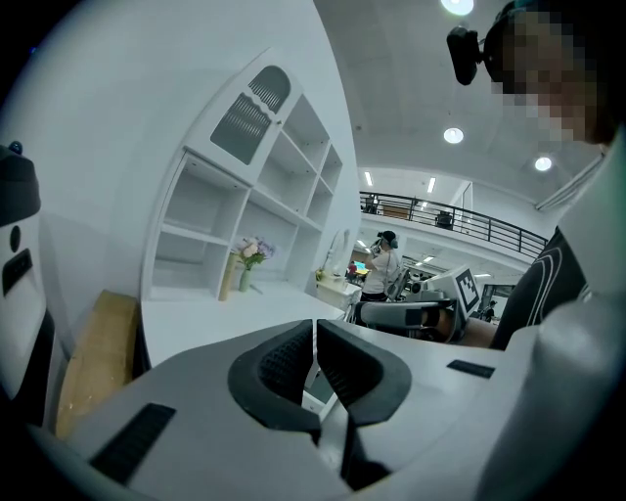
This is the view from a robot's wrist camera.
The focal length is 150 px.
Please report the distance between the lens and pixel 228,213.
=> Approximately 625 mm.
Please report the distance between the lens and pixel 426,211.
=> Approximately 4394 mm.
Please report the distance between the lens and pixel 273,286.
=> Approximately 1082 mm.
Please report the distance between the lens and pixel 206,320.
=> Approximately 414 mm.
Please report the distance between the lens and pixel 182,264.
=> Approximately 602 mm.
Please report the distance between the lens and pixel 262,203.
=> Approximately 833 mm.
